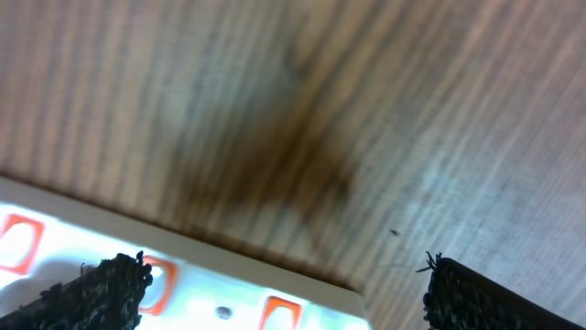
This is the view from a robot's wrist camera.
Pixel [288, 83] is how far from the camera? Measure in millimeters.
120 millimeters
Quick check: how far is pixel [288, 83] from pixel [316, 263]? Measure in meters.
0.083 meters
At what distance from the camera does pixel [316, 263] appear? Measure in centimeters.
14.1 centimeters
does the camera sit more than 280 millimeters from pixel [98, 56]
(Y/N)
N
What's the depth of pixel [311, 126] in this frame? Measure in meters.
0.125 meters
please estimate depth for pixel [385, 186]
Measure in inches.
5.2 inches
